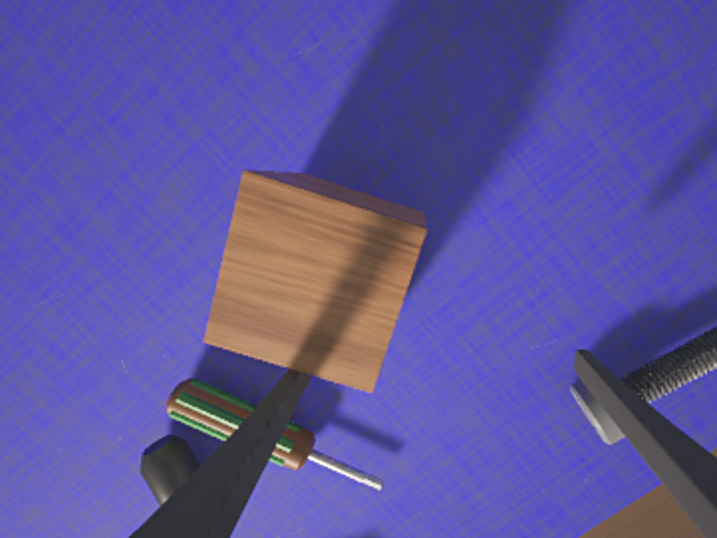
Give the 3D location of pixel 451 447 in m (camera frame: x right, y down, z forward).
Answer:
(0.054, 0.099, 0.210)

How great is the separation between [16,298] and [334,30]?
216mm

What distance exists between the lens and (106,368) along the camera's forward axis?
9.04 inches

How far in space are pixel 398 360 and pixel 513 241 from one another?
0.285 ft

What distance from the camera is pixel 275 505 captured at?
235 millimetres

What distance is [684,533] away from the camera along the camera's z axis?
3.509 ft

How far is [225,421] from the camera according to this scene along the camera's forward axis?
203 mm

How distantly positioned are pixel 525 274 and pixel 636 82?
102mm

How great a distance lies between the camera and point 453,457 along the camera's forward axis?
8.30 inches

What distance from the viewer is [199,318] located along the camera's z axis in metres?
0.214

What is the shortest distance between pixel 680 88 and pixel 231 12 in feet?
0.682

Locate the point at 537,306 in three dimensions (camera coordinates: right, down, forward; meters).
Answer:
(0.093, 0.019, 0.183)

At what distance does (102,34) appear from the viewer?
0.187 meters

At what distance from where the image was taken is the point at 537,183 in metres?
0.169
